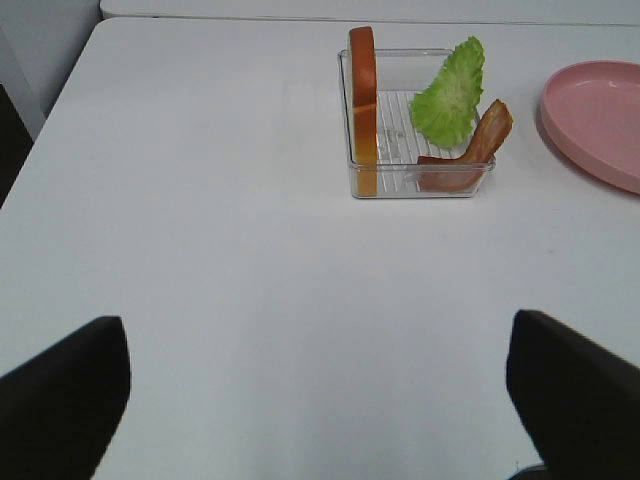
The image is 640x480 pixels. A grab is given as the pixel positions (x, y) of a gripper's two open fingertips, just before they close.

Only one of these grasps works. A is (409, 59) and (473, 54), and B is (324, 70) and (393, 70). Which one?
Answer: B

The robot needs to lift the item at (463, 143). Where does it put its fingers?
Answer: [[325, 89], [396, 89]]

